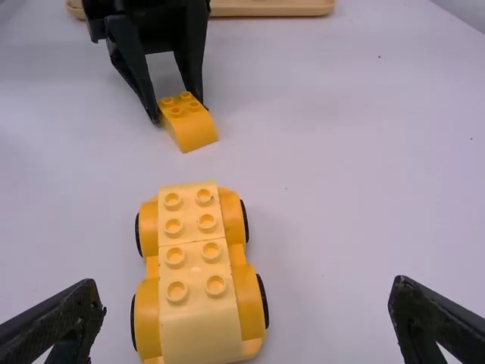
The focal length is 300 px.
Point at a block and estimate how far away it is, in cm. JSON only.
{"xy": [187, 121], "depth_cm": 23.1}
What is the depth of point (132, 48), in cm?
22.0
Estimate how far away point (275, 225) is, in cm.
19.4
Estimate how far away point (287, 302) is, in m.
0.161
